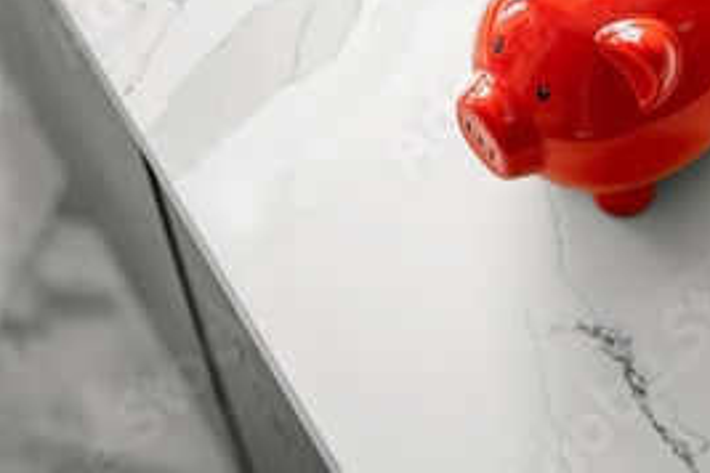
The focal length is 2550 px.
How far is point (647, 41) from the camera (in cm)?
103.4
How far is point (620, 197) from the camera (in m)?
1.130
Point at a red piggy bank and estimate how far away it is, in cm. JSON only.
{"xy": [612, 49], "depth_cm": 103.5}
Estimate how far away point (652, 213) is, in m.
1.146
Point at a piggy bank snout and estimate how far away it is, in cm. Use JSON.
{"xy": [498, 128], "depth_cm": 106.3}
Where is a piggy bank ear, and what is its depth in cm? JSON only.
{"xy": [644, 57], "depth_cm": 103.1}
